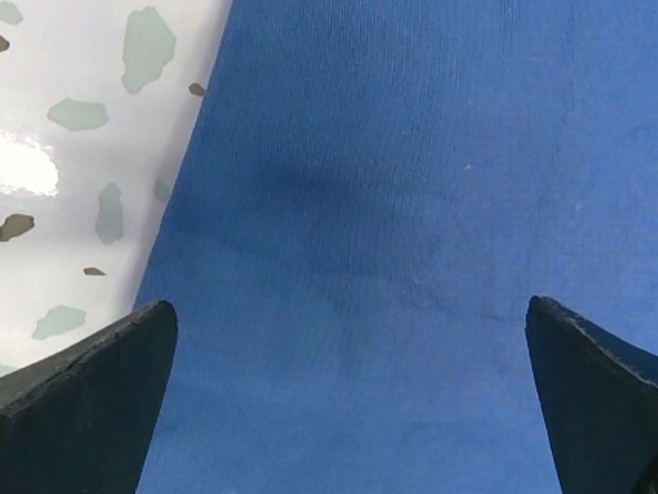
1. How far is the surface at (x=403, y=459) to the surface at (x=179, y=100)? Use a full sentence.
The Euclidean distance from the surface at (x=403, y=459) to the surface at (x=179, y=100) measures 156 mm.
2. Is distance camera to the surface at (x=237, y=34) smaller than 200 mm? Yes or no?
Yes.
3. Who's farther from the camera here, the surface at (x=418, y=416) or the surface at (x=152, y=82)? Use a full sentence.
Between the surface at (x=418, y=416) and the surface at (x=152, y=82), the greater distance from the camera belongs to the surface at (x=418, y=416).
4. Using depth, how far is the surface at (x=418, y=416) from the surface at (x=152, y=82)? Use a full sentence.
The surface at (x=418, y=416) and the surface at (x=152, y=82) are 148 mm apart.
